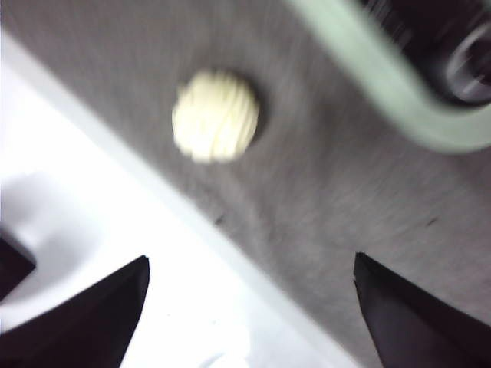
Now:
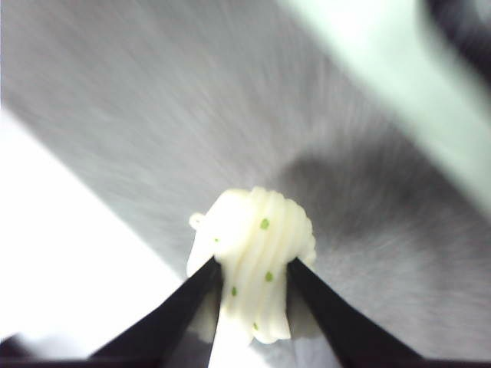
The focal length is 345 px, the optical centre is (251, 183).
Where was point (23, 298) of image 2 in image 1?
out of view
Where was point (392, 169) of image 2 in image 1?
[301, 50]
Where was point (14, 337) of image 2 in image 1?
out of view
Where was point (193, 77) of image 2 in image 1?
out of view
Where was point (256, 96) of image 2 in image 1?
out of view
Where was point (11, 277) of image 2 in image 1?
out of view
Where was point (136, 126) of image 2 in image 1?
out of view
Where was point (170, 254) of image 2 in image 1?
[117, 121]
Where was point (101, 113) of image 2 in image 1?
out of view
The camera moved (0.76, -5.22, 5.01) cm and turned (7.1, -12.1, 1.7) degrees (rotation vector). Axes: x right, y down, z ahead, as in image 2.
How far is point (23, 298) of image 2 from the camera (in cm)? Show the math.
Match in image 1: out of view, so can't triangulate
Depth ≈ 23.9 cm
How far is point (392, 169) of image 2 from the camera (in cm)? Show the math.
Match in image 1: (301, 50)
Lens distortion: small
With the camera's turn undone = (301, 50) rotated by (-7.1, 12.1, -1.7) degrees = (372, 89)
Parallax in y = 89 - 169 = -80 px
Pixels from centre = 89 - 183 = -94 px
Depth = (focal length * move down - pixels from centre * move ahead) / parallax = (345 * (-5.22) - (-94) * 5.01) / (-80) = (-1800.9 - (-470.94)) / (-80) = -1329.96 / (-80) = 16.6 cm
